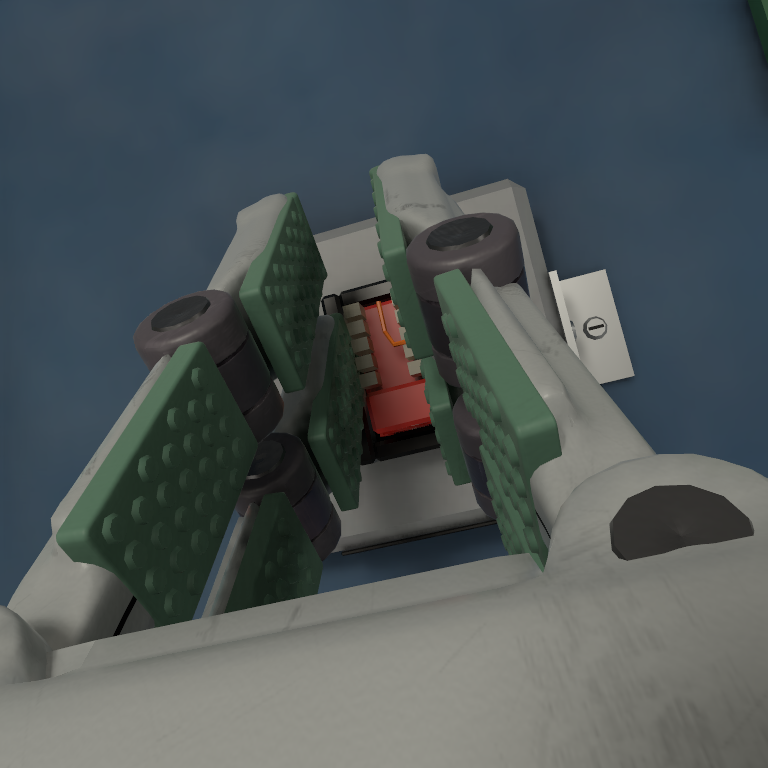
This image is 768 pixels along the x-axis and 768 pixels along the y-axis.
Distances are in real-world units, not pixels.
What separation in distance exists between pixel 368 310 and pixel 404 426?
0.102 feet

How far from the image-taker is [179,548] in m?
0.070

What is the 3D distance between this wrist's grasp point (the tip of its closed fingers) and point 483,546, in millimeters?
88

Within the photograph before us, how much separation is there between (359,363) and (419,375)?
0.015 m

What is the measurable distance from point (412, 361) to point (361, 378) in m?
0.013

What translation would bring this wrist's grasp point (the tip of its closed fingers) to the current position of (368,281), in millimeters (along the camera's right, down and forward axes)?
(-1, -15, 44)

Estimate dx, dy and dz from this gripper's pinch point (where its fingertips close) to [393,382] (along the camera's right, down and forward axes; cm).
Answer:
(0.6, 1.3, 2.4)

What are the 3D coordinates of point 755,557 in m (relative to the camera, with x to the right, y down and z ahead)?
(0.021, 0.010, 0.034)

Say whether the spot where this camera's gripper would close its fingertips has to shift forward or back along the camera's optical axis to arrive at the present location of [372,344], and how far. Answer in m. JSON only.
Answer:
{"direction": "forward", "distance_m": 0.025}

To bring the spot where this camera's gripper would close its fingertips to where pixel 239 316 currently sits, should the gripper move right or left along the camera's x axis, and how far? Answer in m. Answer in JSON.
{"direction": "left", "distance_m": 0.018}

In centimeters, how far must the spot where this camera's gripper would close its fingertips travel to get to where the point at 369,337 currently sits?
2.6

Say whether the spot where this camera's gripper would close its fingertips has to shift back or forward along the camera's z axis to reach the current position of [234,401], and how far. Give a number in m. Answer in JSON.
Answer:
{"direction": "back", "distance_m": 0.039}

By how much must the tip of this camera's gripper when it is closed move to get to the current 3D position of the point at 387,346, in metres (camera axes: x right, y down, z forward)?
(0.004, 0.004, 0.025)

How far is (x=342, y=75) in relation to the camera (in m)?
0.199

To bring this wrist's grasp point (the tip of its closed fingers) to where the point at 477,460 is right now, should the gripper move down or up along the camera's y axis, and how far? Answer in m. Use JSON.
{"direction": "down", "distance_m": 0.026}

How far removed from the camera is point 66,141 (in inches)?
8.41

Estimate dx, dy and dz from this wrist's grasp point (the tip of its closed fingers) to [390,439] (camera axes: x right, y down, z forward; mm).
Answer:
(5, 28, 31)

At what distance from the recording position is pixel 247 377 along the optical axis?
9.2 cm

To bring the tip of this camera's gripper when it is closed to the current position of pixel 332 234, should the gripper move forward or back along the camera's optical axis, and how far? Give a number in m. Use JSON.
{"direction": "forward", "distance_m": 0.048}

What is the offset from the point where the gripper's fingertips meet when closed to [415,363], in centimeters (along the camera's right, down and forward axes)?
(1.1, 0.8, 1.7)
